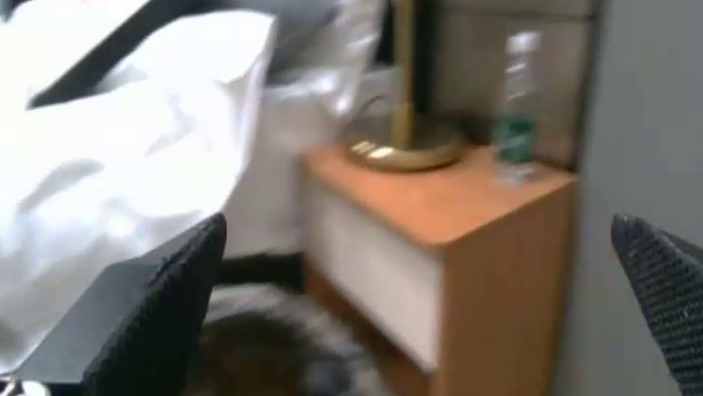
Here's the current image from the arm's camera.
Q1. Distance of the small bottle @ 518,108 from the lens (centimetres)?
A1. ~63.7 cm.

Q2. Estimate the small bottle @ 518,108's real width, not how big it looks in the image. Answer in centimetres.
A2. ~5.5 cm.

